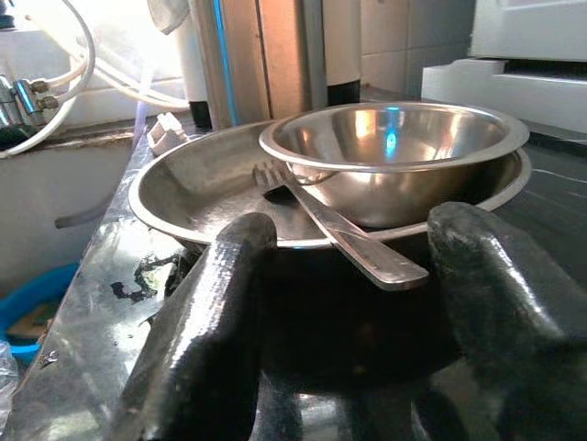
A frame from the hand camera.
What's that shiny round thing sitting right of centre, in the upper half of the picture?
It is a stainless steel bowl.
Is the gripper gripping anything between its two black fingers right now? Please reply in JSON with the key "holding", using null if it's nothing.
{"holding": null}
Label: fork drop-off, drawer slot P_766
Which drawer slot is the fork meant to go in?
Slot P_766
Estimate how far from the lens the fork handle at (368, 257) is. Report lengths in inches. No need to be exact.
about 4 inches
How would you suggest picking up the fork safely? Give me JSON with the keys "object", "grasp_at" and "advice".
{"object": "fork", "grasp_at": "handle", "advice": "Grip the handle firmly, keep clear of the prongs, and lift it gently so the dishes beneath don't shift."}
